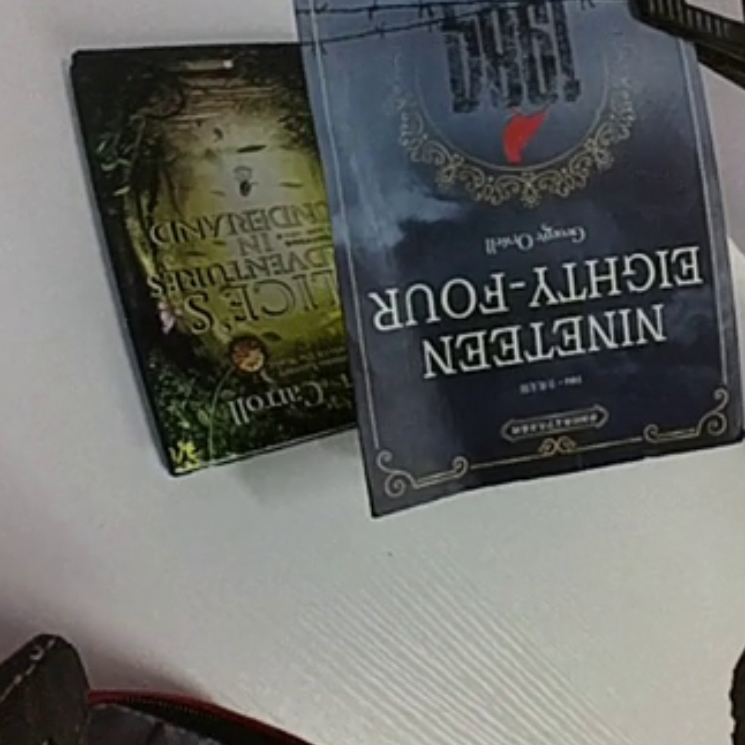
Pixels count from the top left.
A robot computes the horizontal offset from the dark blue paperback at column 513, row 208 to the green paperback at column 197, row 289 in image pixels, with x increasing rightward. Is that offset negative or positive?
negative

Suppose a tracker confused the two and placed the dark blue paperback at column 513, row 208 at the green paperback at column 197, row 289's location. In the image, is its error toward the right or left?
left

